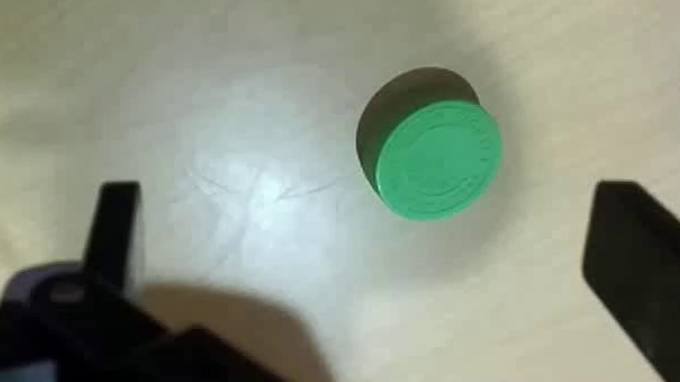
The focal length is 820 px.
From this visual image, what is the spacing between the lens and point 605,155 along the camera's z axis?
0.498 meters

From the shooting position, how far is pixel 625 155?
503 millimetres

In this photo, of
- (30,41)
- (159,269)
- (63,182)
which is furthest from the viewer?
(159,269)

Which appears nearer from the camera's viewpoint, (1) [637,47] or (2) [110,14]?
(2) [110,14]

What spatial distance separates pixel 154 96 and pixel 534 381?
0.329 metres

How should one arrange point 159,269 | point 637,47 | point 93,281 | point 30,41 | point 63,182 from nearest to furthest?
point 93,281 < point 30,41 < point 63,182 < point 159,269 < point 637,47

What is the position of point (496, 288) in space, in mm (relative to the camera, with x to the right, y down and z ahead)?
(91, 57, 516)

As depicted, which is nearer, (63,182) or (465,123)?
(63,182)

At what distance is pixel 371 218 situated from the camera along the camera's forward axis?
457 millimetres

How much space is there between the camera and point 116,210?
139mm

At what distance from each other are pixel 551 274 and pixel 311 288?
155 millimetres

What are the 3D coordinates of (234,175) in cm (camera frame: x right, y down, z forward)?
(-5.3, -0.8, 41.2)

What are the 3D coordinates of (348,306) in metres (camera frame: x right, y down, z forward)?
(0.004, 0.065, 0.480)

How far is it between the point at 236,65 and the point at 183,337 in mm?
300

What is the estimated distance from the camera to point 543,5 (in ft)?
1.418

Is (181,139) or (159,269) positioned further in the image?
(159,269)

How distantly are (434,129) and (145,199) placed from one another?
149 mm

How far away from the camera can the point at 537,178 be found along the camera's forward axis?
48.7 centimetres

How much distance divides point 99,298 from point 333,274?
1.170 feet

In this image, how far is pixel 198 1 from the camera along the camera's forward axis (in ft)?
1.196

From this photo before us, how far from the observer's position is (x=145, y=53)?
0.367 m

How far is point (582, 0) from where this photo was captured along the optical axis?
0.440 m

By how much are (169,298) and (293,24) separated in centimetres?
15.9
